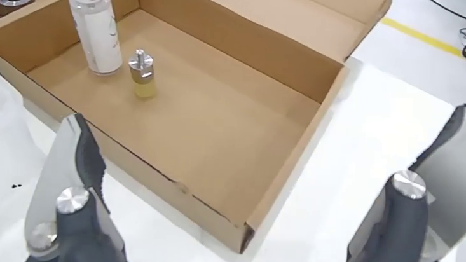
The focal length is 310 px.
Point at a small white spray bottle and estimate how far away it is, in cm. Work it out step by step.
Position in the image: (91, 5)
Opposite edges: (73, 17), (112, 7)
Size in pixels = sqrt((112 - 73)^2 + (17 - 7)^2) = 40 px
Physical size ≈ 3.9 cm
Depth = focal length * physical size / size in pixels = 310 * 3.9 / 40 = 30.2 cm
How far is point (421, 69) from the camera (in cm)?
147.3
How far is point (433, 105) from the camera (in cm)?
41.6
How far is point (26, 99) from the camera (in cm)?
31.9
